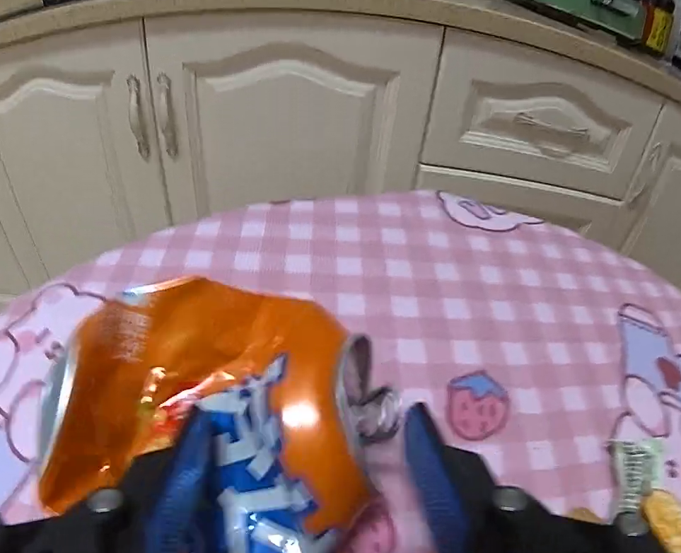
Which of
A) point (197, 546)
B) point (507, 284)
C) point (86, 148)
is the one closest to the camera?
point (197, 546)

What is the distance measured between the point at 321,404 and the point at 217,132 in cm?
59.0

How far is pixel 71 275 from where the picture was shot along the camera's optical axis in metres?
0.19

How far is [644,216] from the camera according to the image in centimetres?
69.9

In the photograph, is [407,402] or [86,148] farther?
[86,148]

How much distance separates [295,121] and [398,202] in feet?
1.32

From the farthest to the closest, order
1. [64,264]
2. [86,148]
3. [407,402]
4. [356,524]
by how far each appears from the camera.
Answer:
[64,264], [86,148], [407,402], [356,524]

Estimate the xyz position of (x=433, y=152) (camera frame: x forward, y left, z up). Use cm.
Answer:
(63.7, -14.3, 18.9)

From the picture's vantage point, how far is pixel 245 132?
0.61 meters

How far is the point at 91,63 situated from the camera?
0.51 meters

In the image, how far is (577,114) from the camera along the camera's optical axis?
1.894 ft

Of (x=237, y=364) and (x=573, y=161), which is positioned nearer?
(x=237, y=364)

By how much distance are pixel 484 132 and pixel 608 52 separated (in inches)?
9.81

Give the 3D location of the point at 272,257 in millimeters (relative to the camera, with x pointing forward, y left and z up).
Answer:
(208, 32, 9)

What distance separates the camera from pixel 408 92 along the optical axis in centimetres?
57.1

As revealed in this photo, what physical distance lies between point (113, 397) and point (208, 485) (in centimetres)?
4.2

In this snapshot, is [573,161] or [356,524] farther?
[573,161]

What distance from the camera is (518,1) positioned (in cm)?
67.7

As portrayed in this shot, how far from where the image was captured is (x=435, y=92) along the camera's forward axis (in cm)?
57.0

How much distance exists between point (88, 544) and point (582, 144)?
29.88 inches

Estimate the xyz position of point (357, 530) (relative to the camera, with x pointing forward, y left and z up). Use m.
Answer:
(0.121, -0.007, -0.079)

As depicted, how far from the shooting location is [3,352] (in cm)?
14.9

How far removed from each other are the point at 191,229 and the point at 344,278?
86 mm
